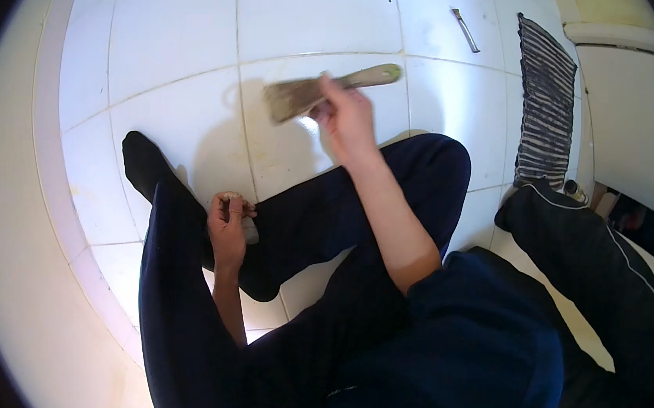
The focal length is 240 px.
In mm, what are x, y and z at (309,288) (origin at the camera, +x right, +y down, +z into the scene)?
(-41, 192, 523)

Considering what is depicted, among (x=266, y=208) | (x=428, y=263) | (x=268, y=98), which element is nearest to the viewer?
(x=268, y=98)

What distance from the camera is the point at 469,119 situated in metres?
0.437

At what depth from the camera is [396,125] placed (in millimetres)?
420

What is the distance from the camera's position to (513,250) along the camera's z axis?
0.496m

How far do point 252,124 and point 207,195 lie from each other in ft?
0.506

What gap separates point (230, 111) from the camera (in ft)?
1.173

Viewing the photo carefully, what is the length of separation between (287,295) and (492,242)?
1.920 ft

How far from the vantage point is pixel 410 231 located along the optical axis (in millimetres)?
312

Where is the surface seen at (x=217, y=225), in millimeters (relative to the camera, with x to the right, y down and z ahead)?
(-170, 34, 345)

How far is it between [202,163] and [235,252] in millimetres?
169

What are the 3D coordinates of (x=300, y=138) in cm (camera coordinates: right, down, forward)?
(-4.6, -11.2, 39.8)

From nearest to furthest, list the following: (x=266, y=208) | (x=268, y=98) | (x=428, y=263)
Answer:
(x=268, y=98), (x=428, y=263), (x=266, y=208)

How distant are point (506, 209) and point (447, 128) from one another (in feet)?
1.013

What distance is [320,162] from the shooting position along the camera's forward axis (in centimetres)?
41.1

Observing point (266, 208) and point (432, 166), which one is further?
point (266, 208)

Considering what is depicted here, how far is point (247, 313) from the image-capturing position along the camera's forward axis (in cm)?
58.9

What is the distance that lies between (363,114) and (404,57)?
210 millimetres

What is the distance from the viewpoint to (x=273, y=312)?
0.616m

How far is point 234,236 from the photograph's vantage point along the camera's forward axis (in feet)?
1.139

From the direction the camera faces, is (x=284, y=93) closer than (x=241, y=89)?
Yes

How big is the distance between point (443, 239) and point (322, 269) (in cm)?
26.3

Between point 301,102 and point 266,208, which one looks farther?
point 266,208
